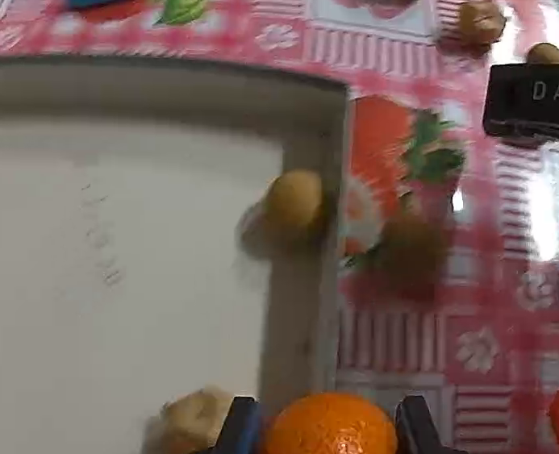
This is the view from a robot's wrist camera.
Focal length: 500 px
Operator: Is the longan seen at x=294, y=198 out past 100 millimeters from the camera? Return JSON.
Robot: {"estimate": true}
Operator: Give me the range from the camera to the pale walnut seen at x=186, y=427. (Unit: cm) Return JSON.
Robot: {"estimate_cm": 14.9}
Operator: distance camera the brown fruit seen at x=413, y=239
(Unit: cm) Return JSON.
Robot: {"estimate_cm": 20.6}
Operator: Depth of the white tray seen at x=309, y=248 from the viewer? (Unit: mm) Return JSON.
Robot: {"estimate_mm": 199}
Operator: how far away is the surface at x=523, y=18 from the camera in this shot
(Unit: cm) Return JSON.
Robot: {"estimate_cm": 26.3}
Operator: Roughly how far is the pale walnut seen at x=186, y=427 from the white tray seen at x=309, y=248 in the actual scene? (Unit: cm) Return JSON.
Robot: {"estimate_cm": 8.6}
